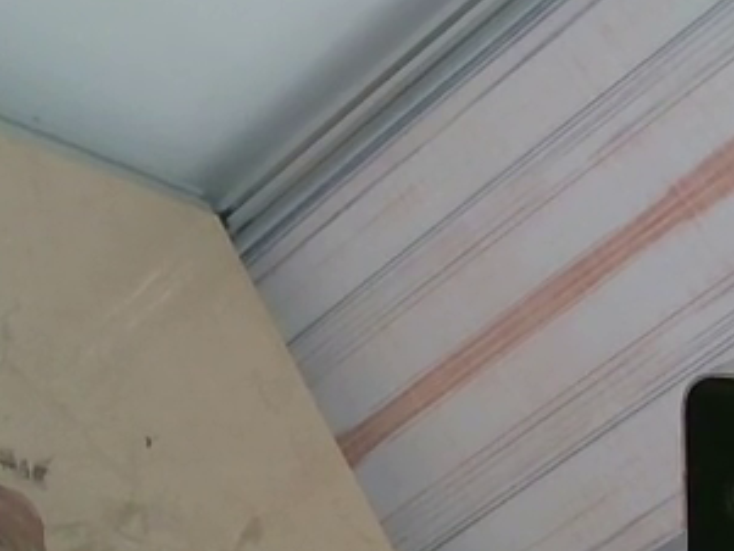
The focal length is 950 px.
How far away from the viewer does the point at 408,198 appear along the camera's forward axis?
874mm

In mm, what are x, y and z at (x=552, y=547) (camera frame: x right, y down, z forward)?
(149, 220, 744)

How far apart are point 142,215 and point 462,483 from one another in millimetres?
336

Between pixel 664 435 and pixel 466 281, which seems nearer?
pixel 664 435

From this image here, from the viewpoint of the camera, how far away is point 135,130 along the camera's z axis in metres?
0.898

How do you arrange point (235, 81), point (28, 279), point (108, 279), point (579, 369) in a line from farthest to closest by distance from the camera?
point (235, 81), point (579, 369), point (108, 279), point (28, 279)

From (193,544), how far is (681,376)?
0.390 m

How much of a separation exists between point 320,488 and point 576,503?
0.676ft

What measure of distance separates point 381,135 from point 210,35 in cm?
16.9

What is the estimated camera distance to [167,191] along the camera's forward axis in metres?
0.853

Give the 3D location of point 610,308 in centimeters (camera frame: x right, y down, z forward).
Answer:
(19.9, 2.7, 76.1)

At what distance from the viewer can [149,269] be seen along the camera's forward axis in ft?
2.412

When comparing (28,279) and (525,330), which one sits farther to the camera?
(525,330)

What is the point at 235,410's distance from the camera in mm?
695

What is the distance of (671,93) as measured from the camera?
2.527 feet

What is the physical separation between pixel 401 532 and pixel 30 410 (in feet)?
1.232

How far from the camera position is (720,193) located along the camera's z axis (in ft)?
2.409

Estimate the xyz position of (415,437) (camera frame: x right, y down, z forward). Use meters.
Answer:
(0.043, 0.142, 0.824)

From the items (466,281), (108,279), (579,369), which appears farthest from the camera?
(466,281)

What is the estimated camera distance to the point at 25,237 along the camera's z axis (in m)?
0.642

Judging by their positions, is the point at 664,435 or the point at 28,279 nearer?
the point at 28,279

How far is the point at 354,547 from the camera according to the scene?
695mm

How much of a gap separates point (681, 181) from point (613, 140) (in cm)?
7.0
